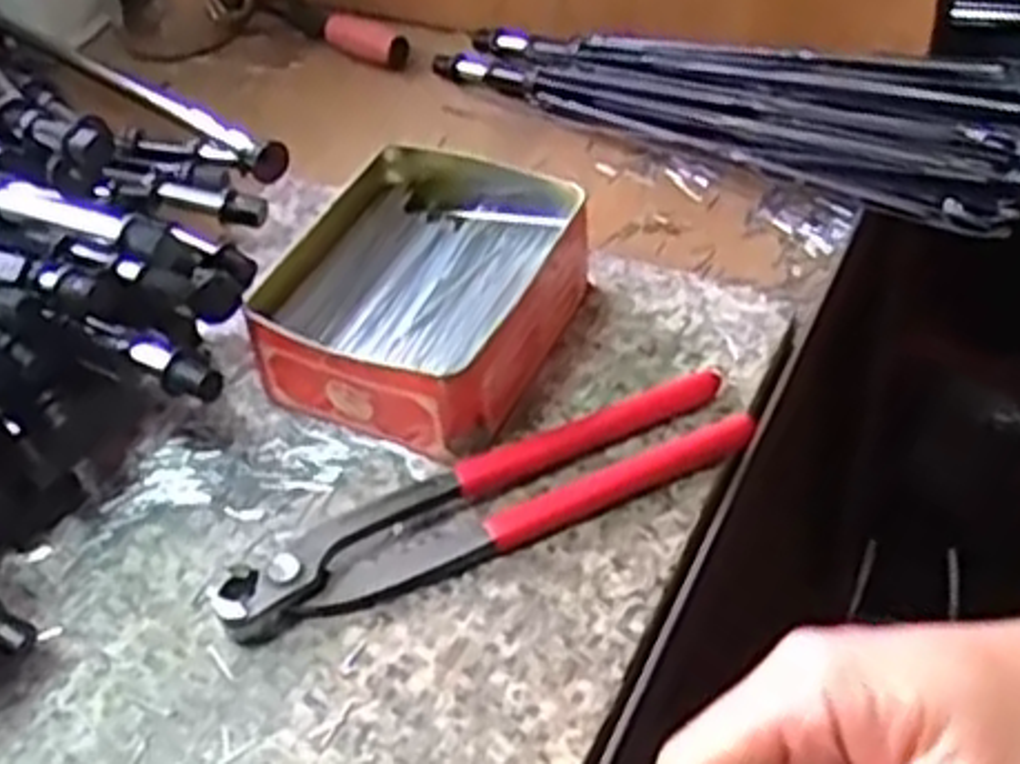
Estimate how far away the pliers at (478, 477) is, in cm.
44.8
